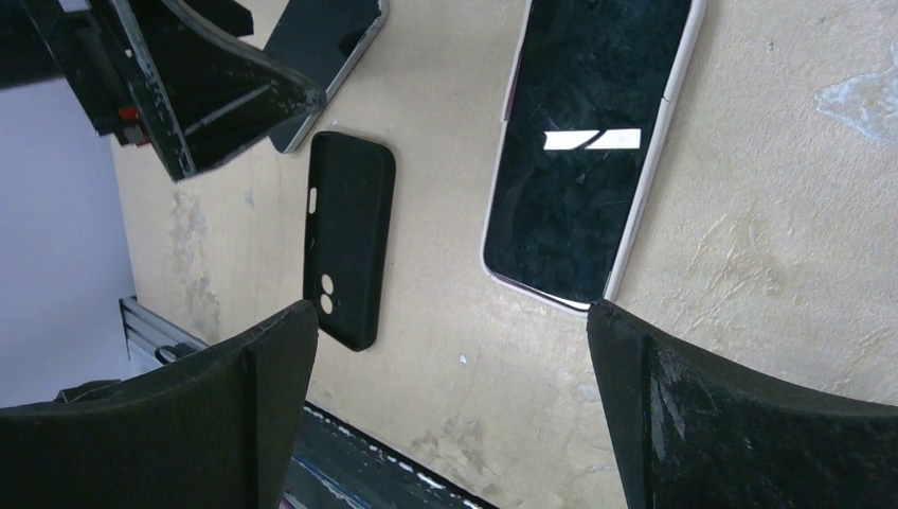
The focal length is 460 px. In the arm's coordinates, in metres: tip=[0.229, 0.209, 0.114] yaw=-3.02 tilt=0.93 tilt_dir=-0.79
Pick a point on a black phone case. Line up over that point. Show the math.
Black phone case: pixel (354, 163)
Going straight down, the gripper lands at: (575, 263)
Offset right in the image: about -0.162 m
Offset up in the image: about 0.046 m
Image right, in the arm's axes = (cos(yaw), sin(yaw)) = (cos(-3.02), sin(-3.02)) = (-0.993, -0.121)
Image up, in the arm's axes = (-sin(yaw), cos(yaw)) = (0.121, -0.993)
Move = offset right * image right + offset up * image up = -0.162 * (-0.993, -0.121) + 0.046 * (0.121, -0.993) = (0.166, -0.026) m
New position = tip + move = (0.229, 0.209) + (0.166, -0.026) = (0.395, 0.183) m
Distance to move = sqrt(0.166^2 + (-0.026)^2) = 0.168 m
Lined up before the move (within 0.02 m)? 0.168 >= 0.02, so no
